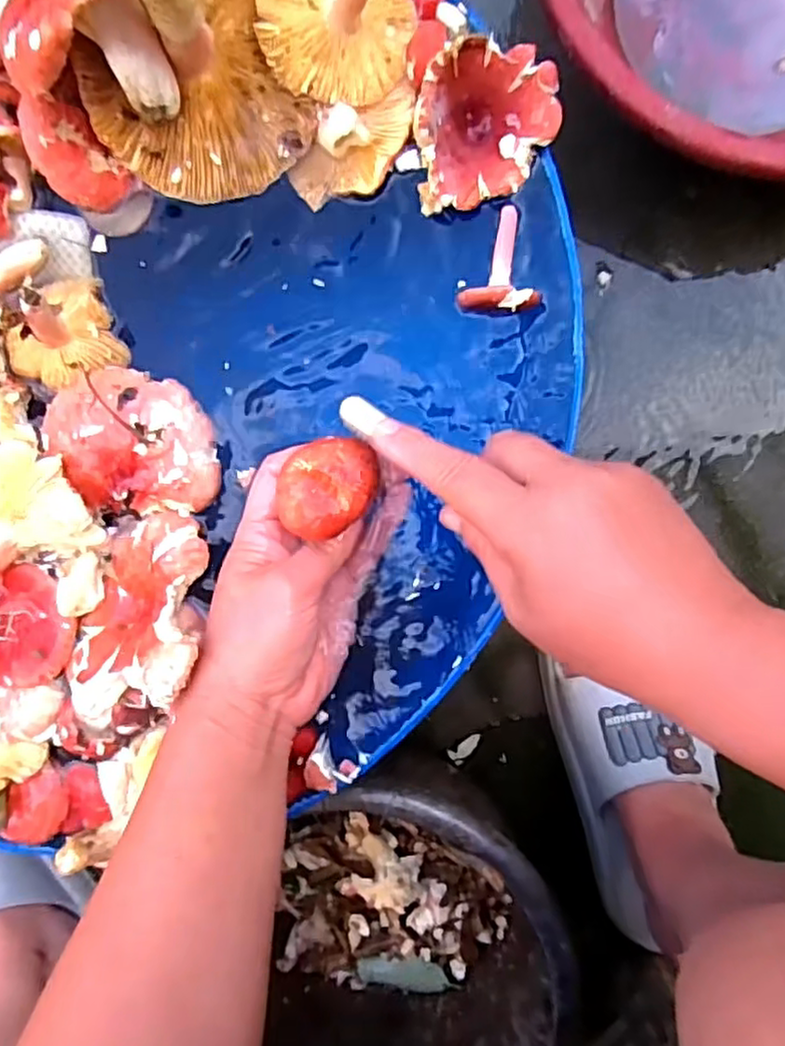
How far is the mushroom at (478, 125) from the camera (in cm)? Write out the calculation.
Edges: (469, 34), (469, 211)
Actual size ≈ 8.6 cm
Apparent size = 211 - 34 = 177 px
Focal length ≈ 660 px
Distance = focal length · actual size / apparent size = 660 · 8.6 / 177 = 32.1 cm
